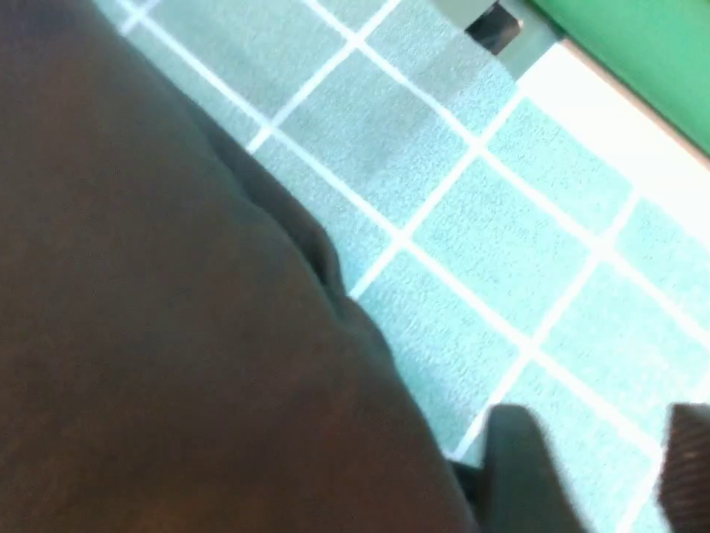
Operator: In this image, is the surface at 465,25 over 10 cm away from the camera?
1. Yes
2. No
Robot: 1
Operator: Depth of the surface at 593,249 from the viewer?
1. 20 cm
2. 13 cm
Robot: 1
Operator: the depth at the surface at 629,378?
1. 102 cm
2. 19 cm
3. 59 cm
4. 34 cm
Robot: 2
